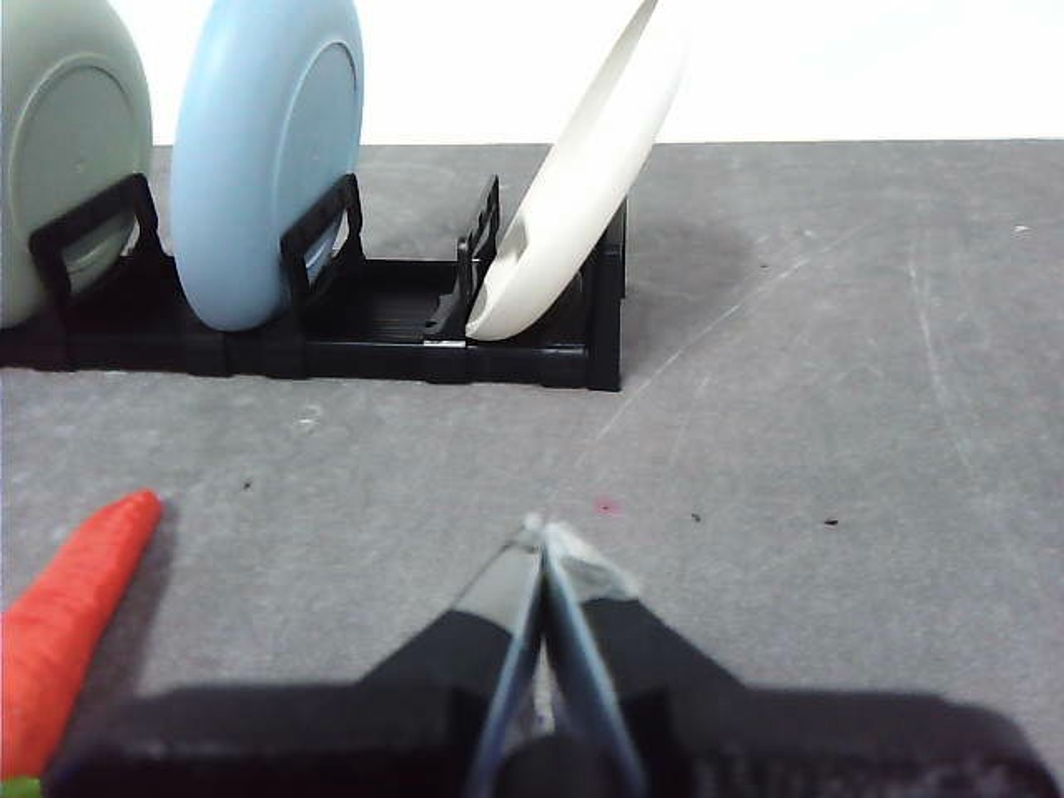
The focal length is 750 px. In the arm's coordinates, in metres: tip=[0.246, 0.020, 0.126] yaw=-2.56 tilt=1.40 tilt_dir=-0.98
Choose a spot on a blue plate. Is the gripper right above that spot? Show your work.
Blue plate: pixel (266, 158)
Spot straight below the gripper: below the picture
Error right in the picture: about -0.123 m
Error up in the picture: about 0.234 m
Picture right, in the arm's axes = (cos(yaw), sin(yaw)) = (cos(-2.56), sin(-2.56)) = (-0.836, -0.549)
Picture up, in the arm's axes = (-sin(yaw), cos(yaw)) = (0.549, -0.836)
Move = error right * picture right + error up * picture up = -0.123 * (-0.836, -0.549) + 0.234 * (0.549, -0.836) = (0.231, -0.128) m
Target = tip + move = (0.246, 0.020) + (0.231, -0.128) = (0.477, -0.108) m
Distance to move = sqrt(0.231^2 + (-0.128)^2) = 0.264 m
Lined up (within 0.02 m)? 0.264 >= 0.02, so no
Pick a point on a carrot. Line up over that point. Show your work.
Carrot: pixel (67, 609)
Spot straight below the gripper: below the picture
Error right in the picture: about -0.156 m
Error up in the picture: about 0.073 m
Picture right, in the arm's axes = (cos(yaw), sin(yaw)) = (cos(-2.56), sin(-2.56)) = (-0.836, -0.549)
Picture up, in the arm's axes = (-sin(yaw), cos(yaw)) = (0.549, -0.836)
Move = error right * picture right + error up * picture up = -0.156 * (-0.836, -0.549) + 0.073 * (0.549, -0.836) = (0.170, 0.025) m
Target = tip + move = (0.246, 0.020) + (0.170, 0.025) = (0.416, 0.045) m
Distance to move = sqrt(0.170^2 + 0.025^2) = 0.172 m
Lined up before moving (within 0.02 m)? 0.172 >= 0.02, so no
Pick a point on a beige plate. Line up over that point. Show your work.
Beige plate: pixel (582, 165)
Spot straight below the gripper: below the picture
Error right in the picture: about 0.014 m
Error up in the picture: about 0.201 m
Picture right, in the arm's axes = (cos(yaw), sin(yaw)) = (cos(-2.56), sin(-2.56)) = (-0.836, -0.549)
Picture up, in the arm's axes = (-sin(yaw), cos(yaw)) = (0.549, -0.836)
Move = error right * picture right + error up * picture up = 0.014 * (-0.836, -0.549) + 0.201 * (0.549, -0.836) = (0.099, -0.176) m
Target = tip + move = (0.246, 0.020) + (0.099, -0.176) = (0.345, -0.156) m
Distance to move = sqrt(0.099^2 + (-0.176)^2) = 0.202 m
Lined up before moving (within 0.02 m)? 0.202 >= 0.02, so no
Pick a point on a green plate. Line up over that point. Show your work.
Green plate: pixel (67, 148)
Spot straight below the gripper: below the picture
Error right in the picture: about -0.248 m
Error up in the picture: about 0.297 m
Picture right, in the arm's axes = (cos(yaw), sin(yaw)) = (cos(-2.56), sin(-2.56)) = (-0.836, -0.549)
Picture up, in the arm's axes = (-sin(yaw), cos(yaw)) = (0.549, -0.836)
Move = error right * picture right + error up * picture up = -0.248 * (-0.836, -0.549) + 0.297 * (0.549, -0.836) = (0.370, -0.112) m
Target = tip + move = (0.246, 0.020) + (0.370, -0.112) = (0.616, -0.092) m
Distance to move = sqrt(0.370^2 + (-0.112)^2) = 0.387 m
Lined up before moving (within 0.02 m)? 0.387 >= 0.02, so no
